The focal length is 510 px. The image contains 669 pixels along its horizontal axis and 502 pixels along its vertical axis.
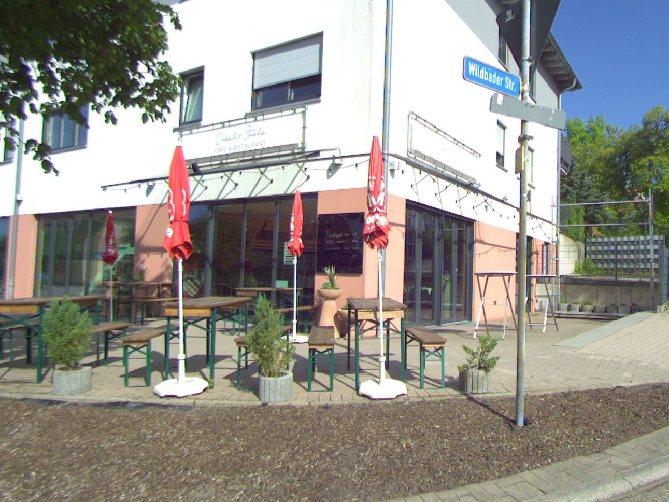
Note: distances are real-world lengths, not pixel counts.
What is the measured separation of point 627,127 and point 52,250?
87.6 feet

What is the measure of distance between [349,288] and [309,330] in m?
1.09

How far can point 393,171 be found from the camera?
9318mm

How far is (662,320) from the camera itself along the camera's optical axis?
8.96 m

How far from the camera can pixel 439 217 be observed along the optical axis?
441 inches

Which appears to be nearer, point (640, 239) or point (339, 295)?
point (339, 295)

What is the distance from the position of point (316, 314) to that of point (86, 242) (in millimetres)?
8063

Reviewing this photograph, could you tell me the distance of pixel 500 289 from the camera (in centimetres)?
1388

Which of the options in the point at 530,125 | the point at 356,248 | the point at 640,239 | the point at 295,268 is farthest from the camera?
the point at 640,239

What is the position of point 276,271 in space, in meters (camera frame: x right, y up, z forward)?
(-1.10, -0.38, 10.10)

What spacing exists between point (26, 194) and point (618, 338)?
16023mm

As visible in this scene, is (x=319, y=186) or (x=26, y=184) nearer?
(x=319, y=186)

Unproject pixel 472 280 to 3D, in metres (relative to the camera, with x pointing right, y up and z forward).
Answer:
(3.43, -0.71, 12.50)

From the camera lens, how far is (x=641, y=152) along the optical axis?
24179 mm

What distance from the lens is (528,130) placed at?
402cm

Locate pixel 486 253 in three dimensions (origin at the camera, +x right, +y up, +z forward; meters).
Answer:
(3.98, -0.06, 13.09)

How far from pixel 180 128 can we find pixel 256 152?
242 centimetres

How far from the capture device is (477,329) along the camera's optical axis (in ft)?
34.1

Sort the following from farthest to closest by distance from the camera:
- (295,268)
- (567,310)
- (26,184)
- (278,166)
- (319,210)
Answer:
(26,184), (567,310), (278,166), (319,210), (295,268)

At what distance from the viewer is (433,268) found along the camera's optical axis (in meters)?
11.1

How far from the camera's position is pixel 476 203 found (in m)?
12.5

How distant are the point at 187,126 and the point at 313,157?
3.74m

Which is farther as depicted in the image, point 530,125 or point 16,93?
point 16,93
